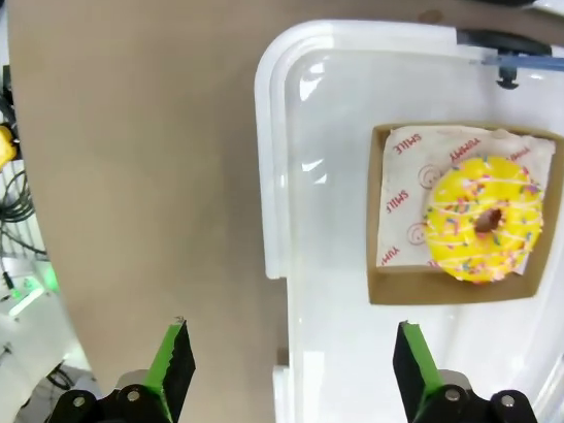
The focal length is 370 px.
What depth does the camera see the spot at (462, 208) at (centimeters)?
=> roughly 23 centimetres
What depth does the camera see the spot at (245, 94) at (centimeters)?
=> roughly 26 centimetres
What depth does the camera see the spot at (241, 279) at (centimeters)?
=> roughly 32 centimetres
